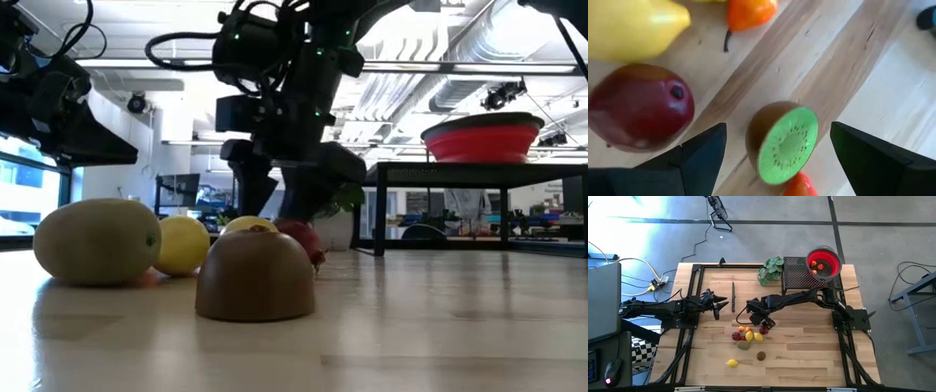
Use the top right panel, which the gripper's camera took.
distance from camera to the halved kiwi at (782, 142)? Reply in plain English.
I'd estimate 10.0 cm.
